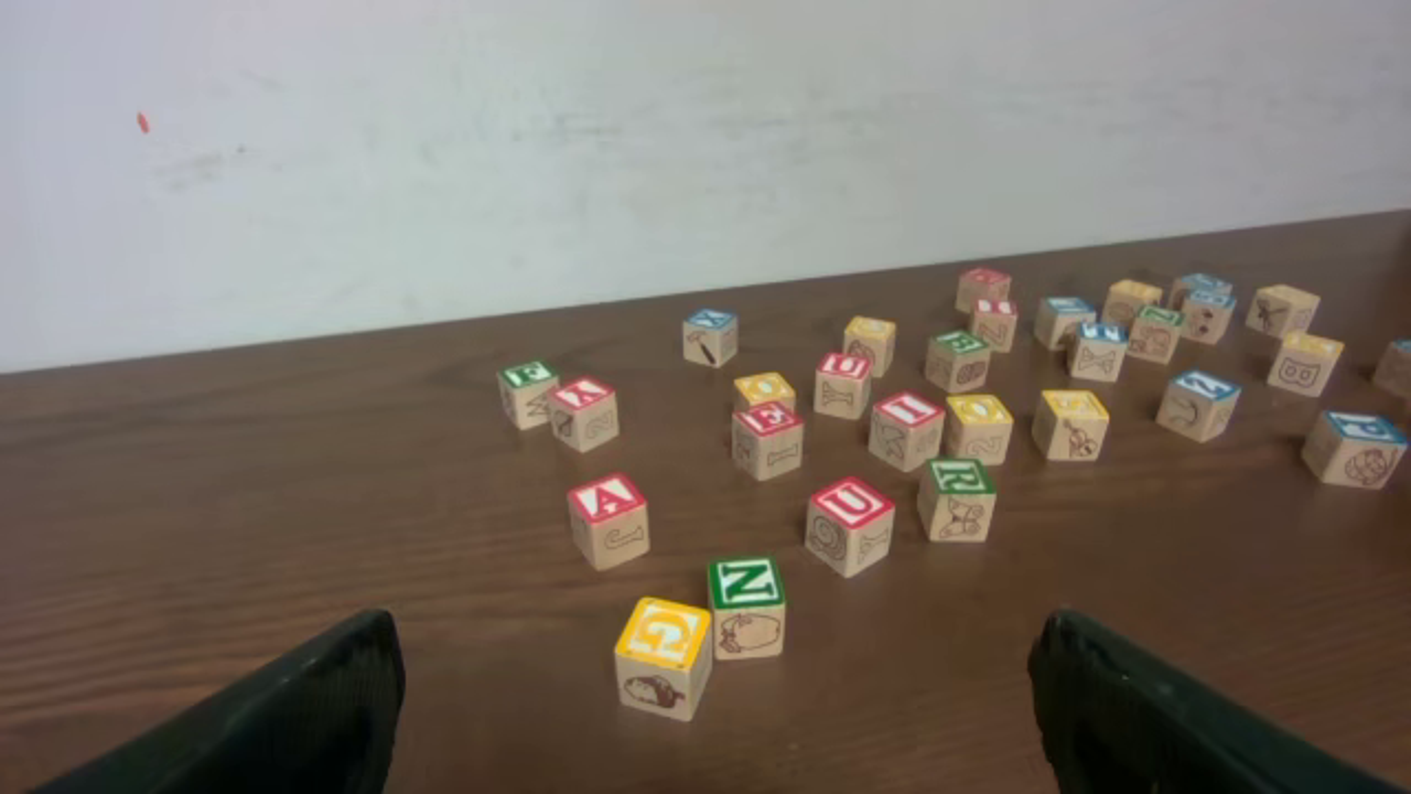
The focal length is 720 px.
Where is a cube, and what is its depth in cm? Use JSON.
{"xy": [664, 658], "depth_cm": 26.2}
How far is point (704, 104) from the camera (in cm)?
56.8
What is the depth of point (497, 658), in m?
0.299
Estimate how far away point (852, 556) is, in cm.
33.0
